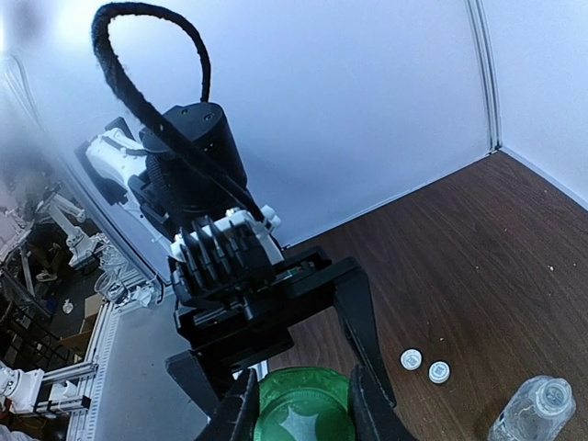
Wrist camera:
**depth from camera for pixel (153,409)
Report lengths in millimetres.**
The camera is 500 mm from pixel (153,409).

**depth from camera for pixel (367,212)
Report lengths in millimetres.**
The camera is 721 mm from pixel (367,212).

**depth from camera for pixel (152,417)
Report lengths in millimetres.**
The camera is 485 mm from pixel (152,417).

**depth from camera for pixel (489,175)
Report lengths in millimetres.**
The camera is 644 mm from pixel (489,175).

**depth from camera for pixel (387,125)
Report lengths in millimetres.**
The camera is 670 mm from pixel (387,125).

**depth from camera for pixel (412,429)
Report lengths in millimetres.**
The camera is 337 mm from pixel (412,429).

